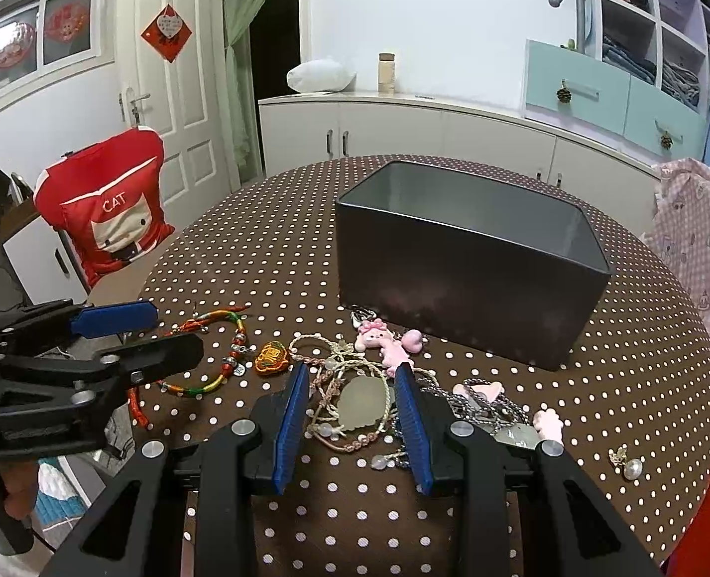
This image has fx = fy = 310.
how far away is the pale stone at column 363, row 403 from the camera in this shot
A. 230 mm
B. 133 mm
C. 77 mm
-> B
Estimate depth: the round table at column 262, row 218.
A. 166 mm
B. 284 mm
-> B
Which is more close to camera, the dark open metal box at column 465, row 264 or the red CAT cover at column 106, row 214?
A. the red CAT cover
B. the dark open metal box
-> B
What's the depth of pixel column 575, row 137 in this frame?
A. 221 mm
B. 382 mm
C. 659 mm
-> C
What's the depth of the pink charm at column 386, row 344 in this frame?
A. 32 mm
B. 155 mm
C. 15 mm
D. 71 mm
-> B
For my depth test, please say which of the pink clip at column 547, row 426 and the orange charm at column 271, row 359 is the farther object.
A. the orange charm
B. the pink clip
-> A
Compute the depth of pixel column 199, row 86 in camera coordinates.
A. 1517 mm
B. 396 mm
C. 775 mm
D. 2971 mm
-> A
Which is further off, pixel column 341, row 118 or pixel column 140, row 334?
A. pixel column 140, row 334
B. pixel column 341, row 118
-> B
